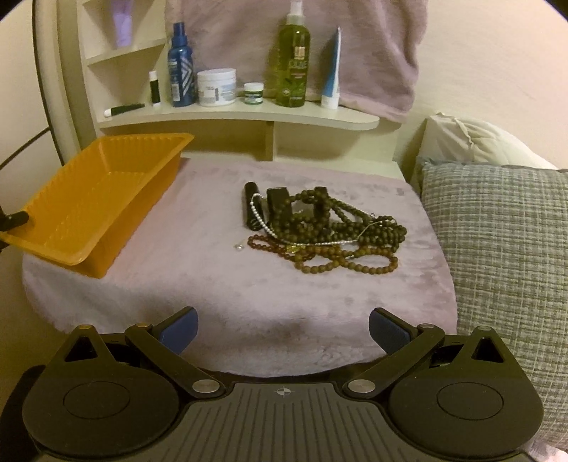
Is pixel (x=503, y=236) out past 0.12 m from the camera?
yes
Which is farther from the spot the photo was taken from, pixel (x=263, y=25) or pixel (x=495, y=221)?
pixel (x=263, y=25)
Where along the depth axis is pixel (x=329, y=302), counting from the camera? Answer in m. Leave out the unit.
0.252
Camera distance of pixel (x=187, y=132)? Answer in m. Leave out the unit.
0.461
Length of the straight line joining pixel (x=187, y=132) and pixel (x=329, y=302)? Answer in m. Leave out the unit.
0.416
From pixel (x=457, y=328), how far is pixel (x=230, y=304)? Answer in m. Leave out the unit.
0.266
Estimate the distance from the camera to pixel (x=457, y=328). Answer in m. Leave out the unit.
0.261
how far away is pixel (x=230, y=304) from the camera in this shot
Answer in m. Leave out the unit.
0.247
